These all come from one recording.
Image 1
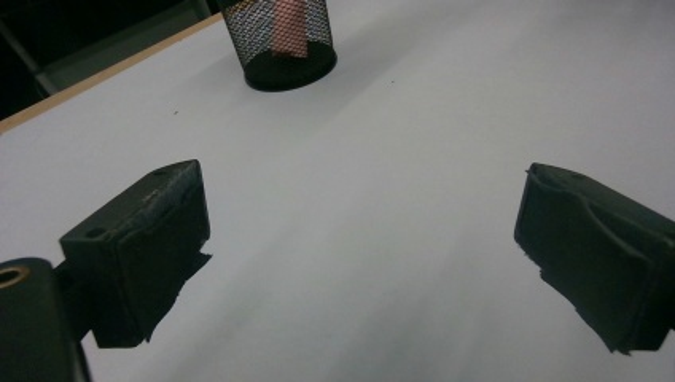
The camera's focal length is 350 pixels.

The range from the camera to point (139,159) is 25 cm.
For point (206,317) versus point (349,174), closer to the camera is point (206,317).
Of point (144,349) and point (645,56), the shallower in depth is point (144,349).
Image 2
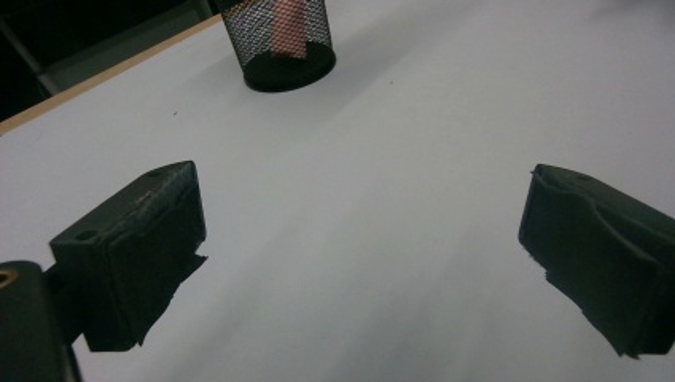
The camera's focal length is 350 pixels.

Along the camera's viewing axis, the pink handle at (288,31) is 27 cm out.
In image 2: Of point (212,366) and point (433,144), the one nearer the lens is point (212,366).
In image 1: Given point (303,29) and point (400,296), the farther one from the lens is point (303,29).
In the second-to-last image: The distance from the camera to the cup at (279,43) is 27 cm.
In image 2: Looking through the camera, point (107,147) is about 27 cm away.
